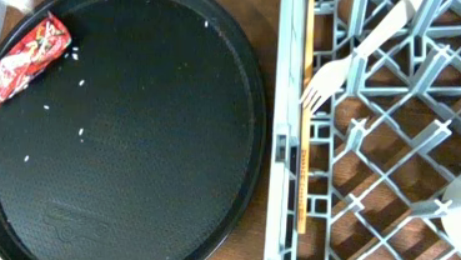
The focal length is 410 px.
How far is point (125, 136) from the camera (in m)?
0.444
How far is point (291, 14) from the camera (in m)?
0.312
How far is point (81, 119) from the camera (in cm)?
46.6
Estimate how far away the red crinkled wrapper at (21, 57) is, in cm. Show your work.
Actual span ≈ 4.3 cm
Opposite edges: (12, 47), (37, 74)
Span in the image = √((37 − 12)² + (74 − 47)²) = 37 px
Depth = focal length × actual span ÷ span in the image = 410 × 4.3 ÷ 37 = 47.6 cm
